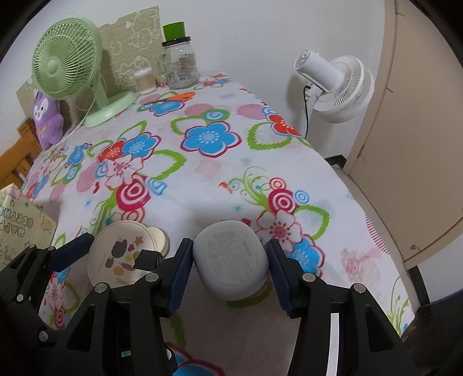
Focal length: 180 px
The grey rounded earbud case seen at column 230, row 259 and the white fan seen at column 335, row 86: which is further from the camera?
white fan
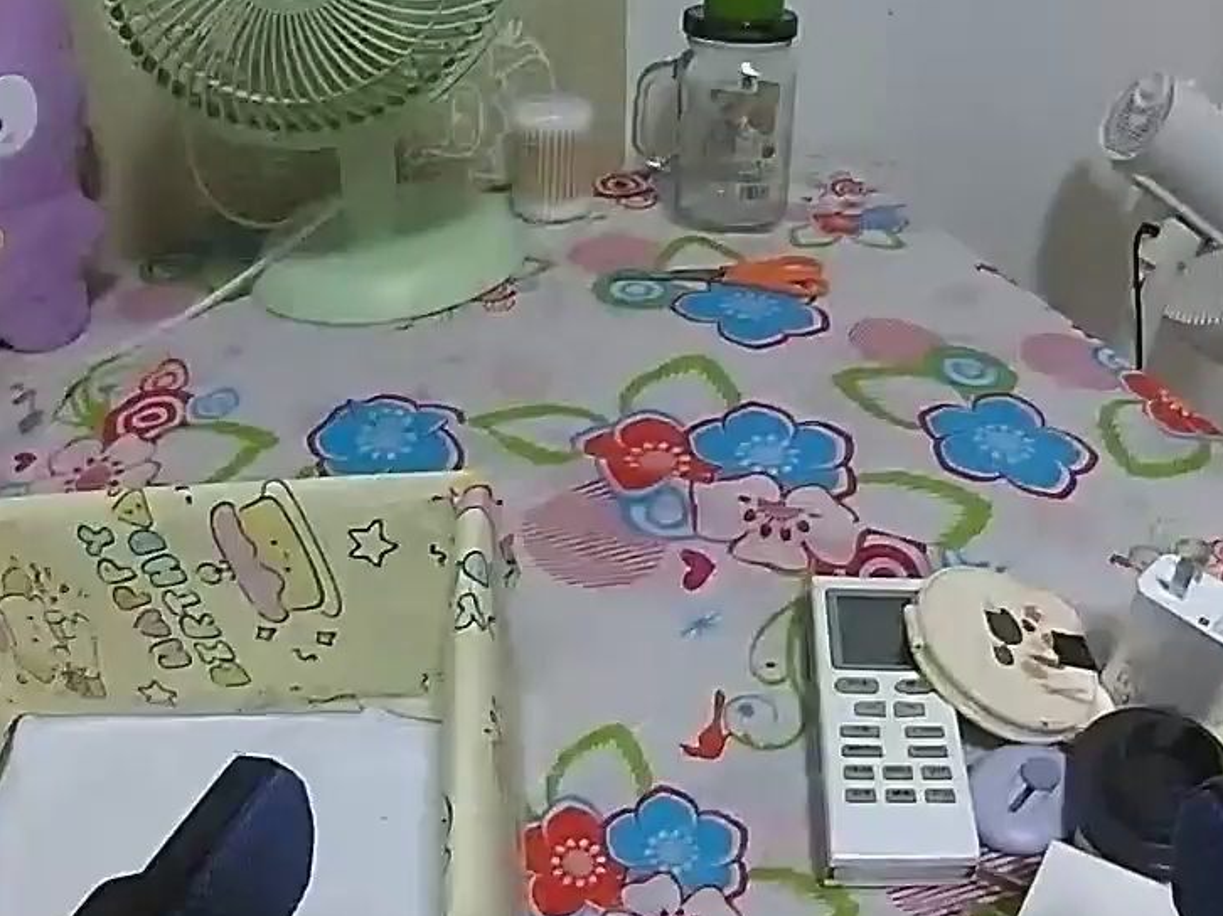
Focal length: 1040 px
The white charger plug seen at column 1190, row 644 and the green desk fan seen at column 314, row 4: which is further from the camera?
green desk fan
